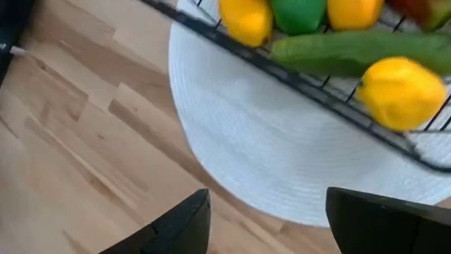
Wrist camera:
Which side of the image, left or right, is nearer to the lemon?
right
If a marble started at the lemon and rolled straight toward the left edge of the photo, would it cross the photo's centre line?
yes
